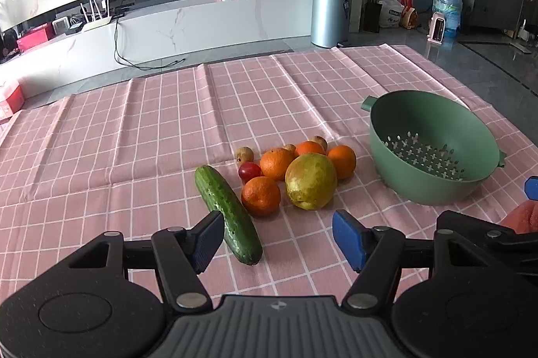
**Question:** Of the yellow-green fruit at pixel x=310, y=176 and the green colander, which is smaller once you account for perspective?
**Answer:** The yellow-green fruit

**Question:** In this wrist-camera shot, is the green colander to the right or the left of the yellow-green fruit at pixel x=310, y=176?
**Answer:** Right

